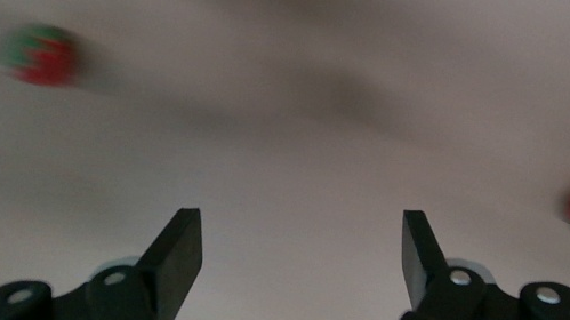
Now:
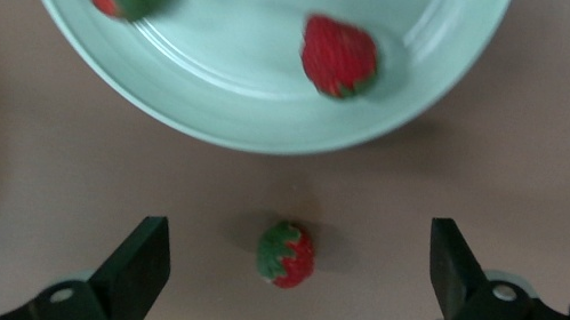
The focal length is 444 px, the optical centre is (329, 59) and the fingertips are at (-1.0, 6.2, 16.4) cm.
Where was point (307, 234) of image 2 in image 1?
[72, 43]
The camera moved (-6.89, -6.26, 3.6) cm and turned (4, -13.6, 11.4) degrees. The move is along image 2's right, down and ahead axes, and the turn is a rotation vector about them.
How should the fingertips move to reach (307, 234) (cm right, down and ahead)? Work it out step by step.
Same point in image 1: (72, 43)
Lens distortion: small
With the camera's turn undone = (72, 43) rotated by (-4, 13.6, -11.4) degrees = (201, 110)
Parallax in y = 110 - 234 = -124 px
Pixels from centre = 110 - 59 = 51 px
Depth = (focal length · move down - pixels from centre · move ahead) / parallax = (444 · (-6.26) - 51 · 3.6) / (-124) = (-2779.44 - 183.6) / (-124) = -2963.04 / (-124) = 23.9 cm
Right of the camera = (x - centre x) · depth / focal length = (307 - 329) · 23.9 / 444 = -1.2 cm
Down from the camera = (y - centre y) · depth / focal length = (234 - 59) · 23.9 / 444 = 9.4 cm
From the fingertips = (right, down, depth) - fingertips = (-1.2, 9.4, 23.9) - (-1.0, 6.2, 16.4) = (-0.2, 3.2, 7.5) cm
Between the fingers? no
